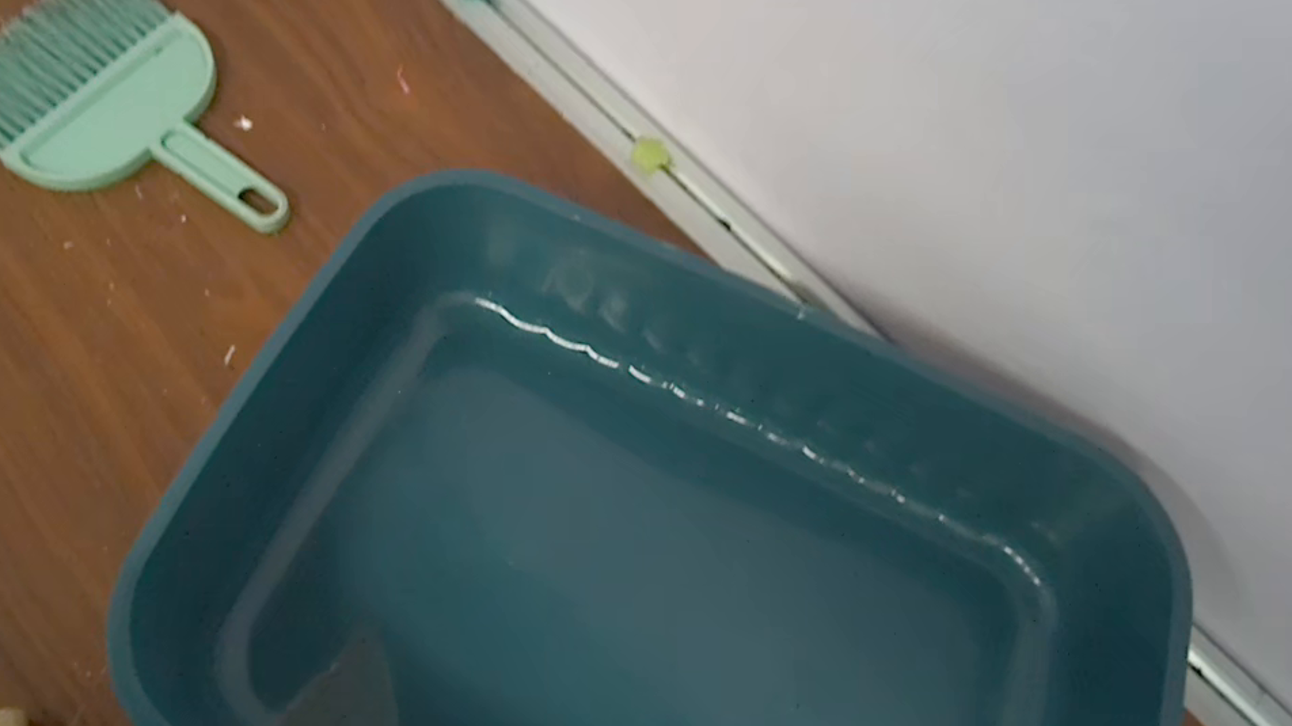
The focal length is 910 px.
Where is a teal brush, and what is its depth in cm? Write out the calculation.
Location: (83, 94)
Opposite edges: (77, 190), (200, 31)
Apparent size = √((200 − 77)² + (190 − 31)²) = 201 px
Actual size ≈ 11.4 cm
Distance from the camera = focal length × actual size / apparent size = 910 × 11.4 / 201 = 51.6 cm
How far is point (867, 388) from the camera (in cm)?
38.1
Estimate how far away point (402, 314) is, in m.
0.415
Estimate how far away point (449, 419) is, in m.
0.420
